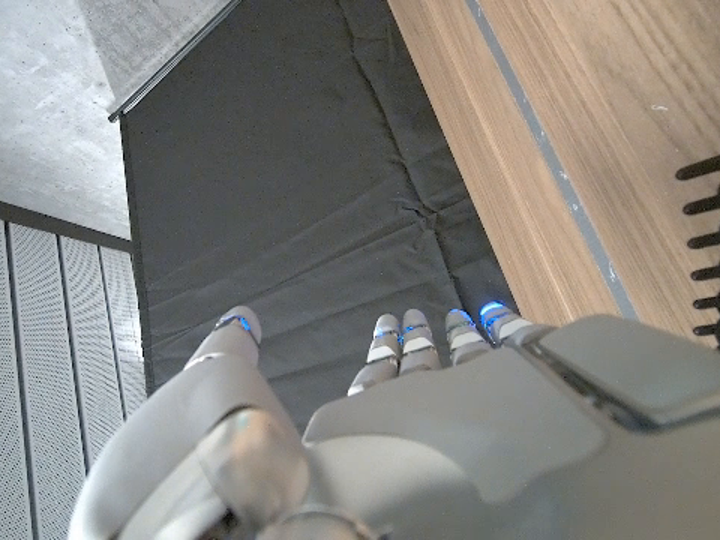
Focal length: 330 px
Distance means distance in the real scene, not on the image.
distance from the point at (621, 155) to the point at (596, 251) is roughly eight centimetres
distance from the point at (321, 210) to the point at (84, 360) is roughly one hundred thirty-four centimetres
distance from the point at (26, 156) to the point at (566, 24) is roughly one hundred sixty-three centimetres
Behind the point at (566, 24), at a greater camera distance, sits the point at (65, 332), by one hundred seven centimetres.
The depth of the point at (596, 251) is twenty-six centimetres.
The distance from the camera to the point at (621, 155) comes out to twenty centimetres.
